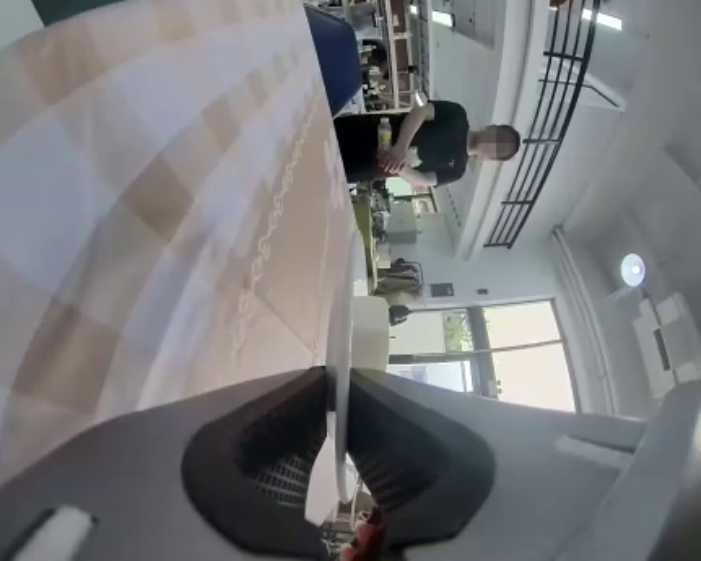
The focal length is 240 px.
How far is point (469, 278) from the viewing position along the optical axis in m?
4.660

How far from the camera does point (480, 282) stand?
4.603m

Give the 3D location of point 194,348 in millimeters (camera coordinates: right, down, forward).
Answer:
(-74, 35, 106)

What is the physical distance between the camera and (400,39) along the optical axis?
6.577 ft

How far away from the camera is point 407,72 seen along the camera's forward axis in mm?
2204

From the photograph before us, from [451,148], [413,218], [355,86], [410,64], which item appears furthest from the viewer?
[413,218]

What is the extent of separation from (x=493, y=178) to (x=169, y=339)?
406.4 cm

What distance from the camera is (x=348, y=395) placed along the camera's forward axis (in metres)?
0.094

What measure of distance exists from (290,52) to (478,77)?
143.21 inches

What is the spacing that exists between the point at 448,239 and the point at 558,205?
2.293 meters

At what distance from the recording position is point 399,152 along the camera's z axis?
106.9cm

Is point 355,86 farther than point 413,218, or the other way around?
point 413,218

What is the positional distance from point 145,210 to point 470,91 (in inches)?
162.00

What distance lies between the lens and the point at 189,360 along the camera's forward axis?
0.102 meters

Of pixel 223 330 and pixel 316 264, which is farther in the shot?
pixel 316 264

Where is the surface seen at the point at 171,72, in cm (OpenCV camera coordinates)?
(-8.5, -9.7, 7.5)

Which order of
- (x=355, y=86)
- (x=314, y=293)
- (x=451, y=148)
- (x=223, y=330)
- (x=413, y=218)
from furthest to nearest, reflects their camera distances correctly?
(x=413, y=218) > (x=451, y=148) > (x=355, y=86) > (x=314, y=293) > (x=223, y=330)

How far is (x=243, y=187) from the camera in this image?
0.487 ft

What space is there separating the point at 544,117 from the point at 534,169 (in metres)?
0.892

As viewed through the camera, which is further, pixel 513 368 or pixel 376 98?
pixel 513 368

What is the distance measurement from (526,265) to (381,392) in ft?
18.894

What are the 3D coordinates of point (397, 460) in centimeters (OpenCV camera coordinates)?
(1.6, 6.2, 7.5)

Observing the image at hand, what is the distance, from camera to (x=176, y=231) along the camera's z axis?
0.095 metres
